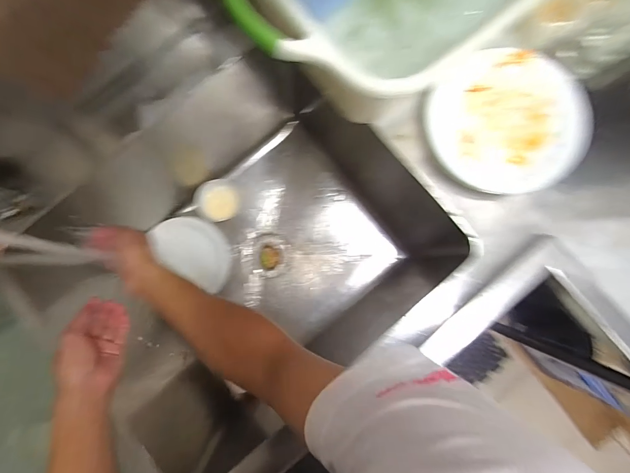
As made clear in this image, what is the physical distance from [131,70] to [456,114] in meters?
0.514

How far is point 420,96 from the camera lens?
20.20 inches

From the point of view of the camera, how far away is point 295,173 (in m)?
0.886

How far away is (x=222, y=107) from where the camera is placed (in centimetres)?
77.9

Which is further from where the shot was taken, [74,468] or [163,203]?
[163,203]

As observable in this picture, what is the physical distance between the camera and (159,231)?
0.816 m

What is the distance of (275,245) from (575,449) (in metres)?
1.438

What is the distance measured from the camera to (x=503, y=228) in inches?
20.33

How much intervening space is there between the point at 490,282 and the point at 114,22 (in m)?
0.660

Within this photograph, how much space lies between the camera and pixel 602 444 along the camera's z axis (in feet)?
4.298

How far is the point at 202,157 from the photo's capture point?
82.6 centimetres

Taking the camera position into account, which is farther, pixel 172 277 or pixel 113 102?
pixel 113 102

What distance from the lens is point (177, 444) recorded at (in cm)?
63.1

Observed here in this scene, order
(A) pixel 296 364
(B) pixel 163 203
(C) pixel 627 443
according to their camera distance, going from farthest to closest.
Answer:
(C) pixel 627 443, (B) pixel 163 203, (A) pixel 296 364

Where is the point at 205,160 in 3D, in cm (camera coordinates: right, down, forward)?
(-28.1, -19.6, 83.5)

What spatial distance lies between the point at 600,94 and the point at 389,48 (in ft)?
1.479

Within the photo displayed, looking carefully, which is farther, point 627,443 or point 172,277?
point 627,443

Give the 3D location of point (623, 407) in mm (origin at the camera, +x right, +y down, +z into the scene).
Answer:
(854, 473, 900)

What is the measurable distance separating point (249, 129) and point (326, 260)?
15.68 inches

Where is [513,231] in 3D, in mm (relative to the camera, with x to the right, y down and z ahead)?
(316, -8, 516)

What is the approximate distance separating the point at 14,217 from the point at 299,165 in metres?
0.590

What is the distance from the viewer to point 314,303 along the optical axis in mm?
876

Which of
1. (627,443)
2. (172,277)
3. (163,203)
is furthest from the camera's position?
(627,443)
